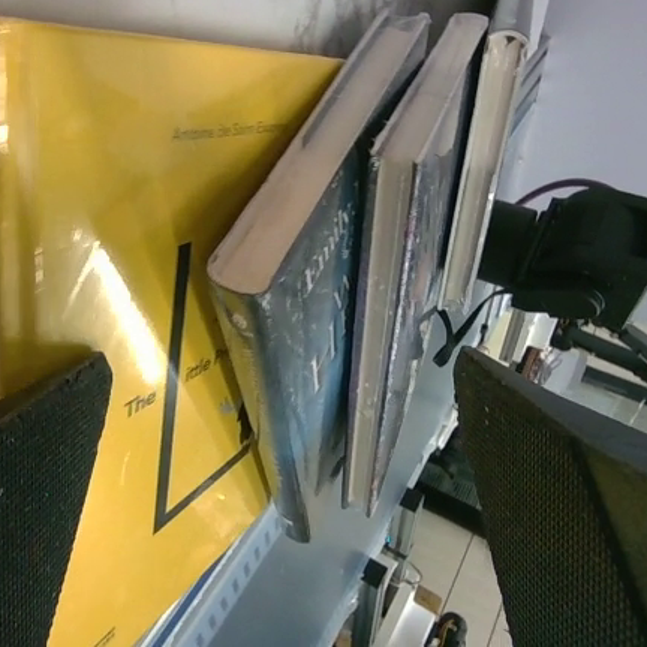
Suppose a toss meant for the dark blue book at 282,271 hit the yellow book at 113,152 instead. Did it go wide to the right or left of the target, as seen by the camera?
Answer:
left
If the yellow book at 113,152 were moved halfway toward the dark blue book at 282,271, would it then be right of the dark blue book at 282,271 in the camera's view?
Answer:
no
If you read the image row by row starting at the top edge, which of the yellow book at 113,152 or the dark blue book at 282,271 comes up first?
Answer:
the yellow book
Scrolling through this picture from its upper end, which of the dark blue book at 282,271 or the yellow book at 113,152 do you come across first?
Answer:
the yellow book
